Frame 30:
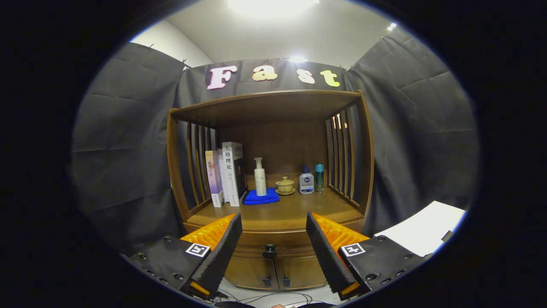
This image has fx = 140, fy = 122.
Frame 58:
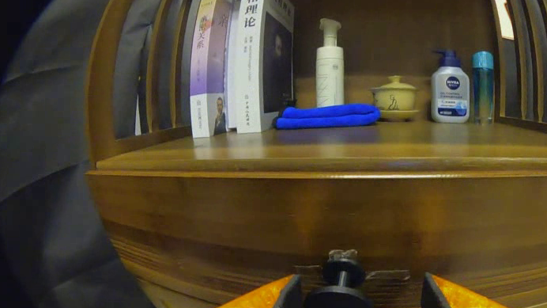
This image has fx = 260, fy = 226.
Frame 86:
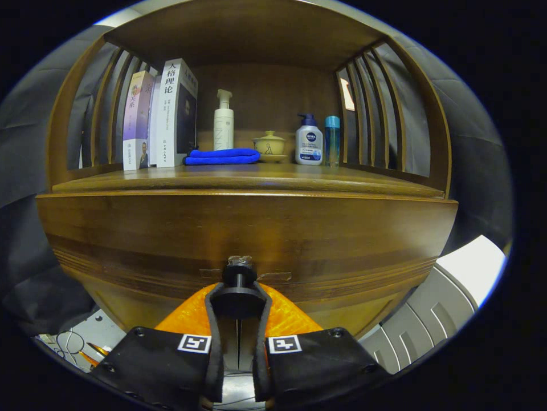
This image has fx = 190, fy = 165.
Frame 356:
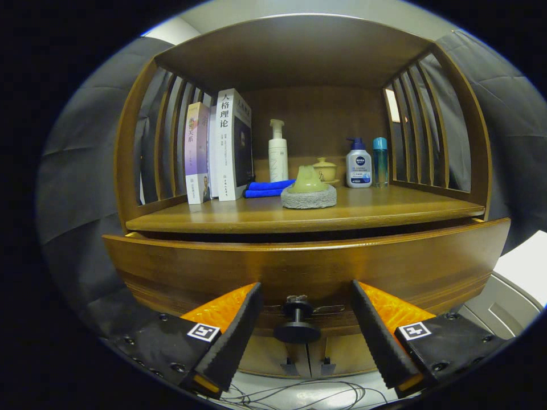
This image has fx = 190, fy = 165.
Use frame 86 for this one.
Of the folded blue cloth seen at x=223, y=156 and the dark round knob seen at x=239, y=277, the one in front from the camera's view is the dark round knob.
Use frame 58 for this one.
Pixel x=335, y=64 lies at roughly thirty-seven centimetres from the camera.
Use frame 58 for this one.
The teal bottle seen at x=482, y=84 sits thirty centimetres from the camera.
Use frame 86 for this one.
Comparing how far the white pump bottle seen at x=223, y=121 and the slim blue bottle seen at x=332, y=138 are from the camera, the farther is the slim blue bottle.
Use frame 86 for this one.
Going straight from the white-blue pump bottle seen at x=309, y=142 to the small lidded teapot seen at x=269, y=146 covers nine centimetres.
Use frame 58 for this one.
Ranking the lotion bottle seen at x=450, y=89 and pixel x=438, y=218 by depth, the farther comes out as the lotion bottle seen at x=450, y=89.
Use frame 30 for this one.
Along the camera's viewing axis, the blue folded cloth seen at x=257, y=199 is fifty-one centimetres out.
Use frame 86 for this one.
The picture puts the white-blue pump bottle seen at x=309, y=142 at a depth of forty centimetres.
